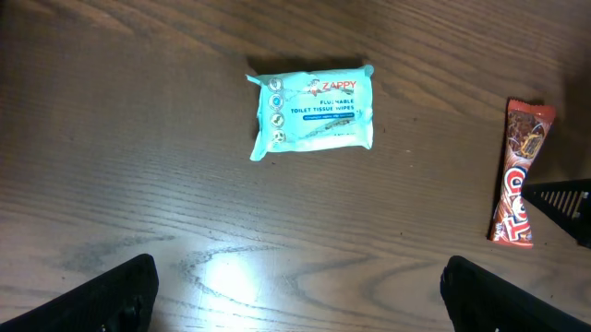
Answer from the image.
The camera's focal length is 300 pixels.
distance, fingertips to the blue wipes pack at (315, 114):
20 cm
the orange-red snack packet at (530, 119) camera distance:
36 cm
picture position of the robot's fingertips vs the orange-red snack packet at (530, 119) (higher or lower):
lower
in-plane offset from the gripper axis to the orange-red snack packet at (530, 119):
right 29 cm and down 4 cm
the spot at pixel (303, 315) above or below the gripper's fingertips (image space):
below
